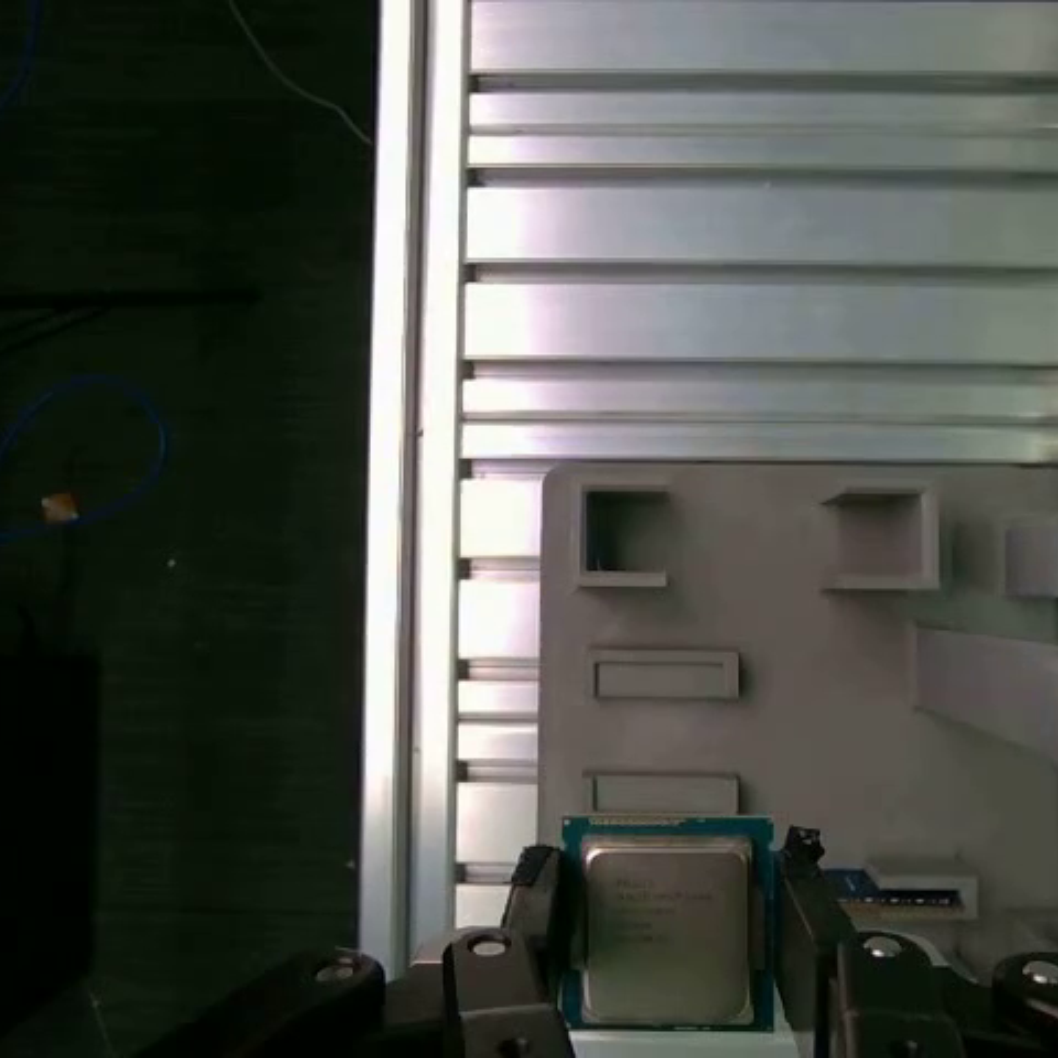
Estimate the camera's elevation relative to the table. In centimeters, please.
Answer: It's 34.9 cm up.
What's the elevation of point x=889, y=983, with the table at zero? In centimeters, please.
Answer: It's 24.4 cm up.
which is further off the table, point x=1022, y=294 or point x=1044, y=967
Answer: It's point x=1044, y=967.
